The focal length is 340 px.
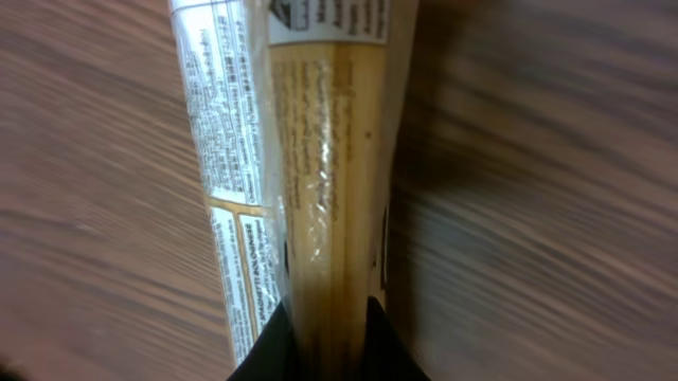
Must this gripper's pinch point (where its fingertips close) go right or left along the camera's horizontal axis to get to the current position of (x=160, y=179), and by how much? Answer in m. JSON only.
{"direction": "left", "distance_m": 0.076}

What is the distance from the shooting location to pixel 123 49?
12.8 centimetres

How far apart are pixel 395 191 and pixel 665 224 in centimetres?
7.9

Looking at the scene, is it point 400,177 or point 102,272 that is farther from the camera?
point 102,272

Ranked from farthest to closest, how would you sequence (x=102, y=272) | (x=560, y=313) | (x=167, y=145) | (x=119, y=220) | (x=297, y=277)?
(x=102, y=272)
(x=119, y=220)
(x=167, y=145)
(x=560, y=313)
(x=297, y=277)

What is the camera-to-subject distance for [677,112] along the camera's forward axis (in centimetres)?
8.8

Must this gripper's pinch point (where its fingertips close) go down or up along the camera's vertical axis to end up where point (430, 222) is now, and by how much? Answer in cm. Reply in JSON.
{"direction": "up", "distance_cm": 2.3}

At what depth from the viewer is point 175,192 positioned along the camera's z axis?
15.0cm

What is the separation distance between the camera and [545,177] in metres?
0.103

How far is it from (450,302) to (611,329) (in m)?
0.053

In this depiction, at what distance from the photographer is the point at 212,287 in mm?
168

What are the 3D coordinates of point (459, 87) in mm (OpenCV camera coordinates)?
(36, -30, 100)

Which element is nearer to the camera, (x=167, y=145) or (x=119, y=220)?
(x=167, y=145)

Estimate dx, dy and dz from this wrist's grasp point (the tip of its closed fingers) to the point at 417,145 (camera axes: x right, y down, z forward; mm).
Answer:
(27, -49, 16)

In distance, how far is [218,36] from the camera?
0.336 feet

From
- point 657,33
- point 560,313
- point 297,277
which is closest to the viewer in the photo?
point 297,277

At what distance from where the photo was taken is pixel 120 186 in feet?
0.520

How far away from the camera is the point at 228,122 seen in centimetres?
11.0

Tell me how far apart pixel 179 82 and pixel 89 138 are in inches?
2.36

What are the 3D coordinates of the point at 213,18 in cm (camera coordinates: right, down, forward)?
(-3.7, -5.2, 10.4)

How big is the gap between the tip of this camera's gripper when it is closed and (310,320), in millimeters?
35

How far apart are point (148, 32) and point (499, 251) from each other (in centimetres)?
14.6

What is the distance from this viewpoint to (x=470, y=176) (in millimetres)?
110

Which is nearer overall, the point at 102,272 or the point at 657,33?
the point at 657,33

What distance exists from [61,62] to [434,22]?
0.480 feet

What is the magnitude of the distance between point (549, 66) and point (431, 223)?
0.059 metres

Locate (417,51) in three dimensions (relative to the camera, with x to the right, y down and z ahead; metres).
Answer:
(0.024, -0.040, 0.100)
